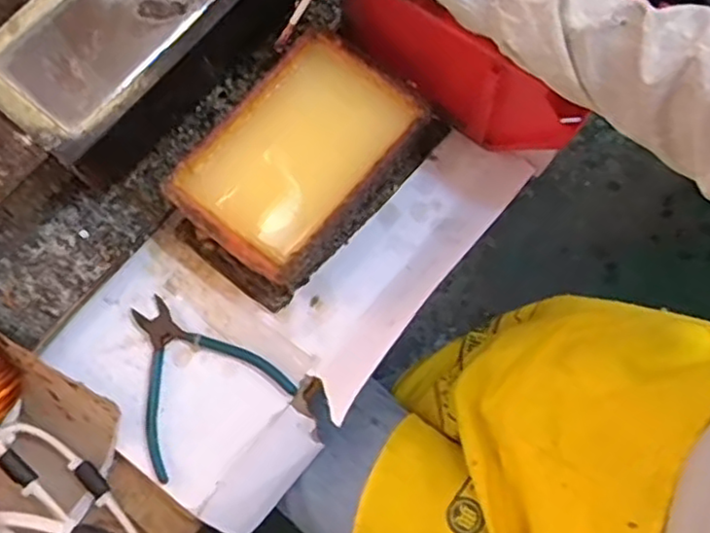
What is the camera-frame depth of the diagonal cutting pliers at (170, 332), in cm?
56.1
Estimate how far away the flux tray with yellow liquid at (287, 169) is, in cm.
58.0
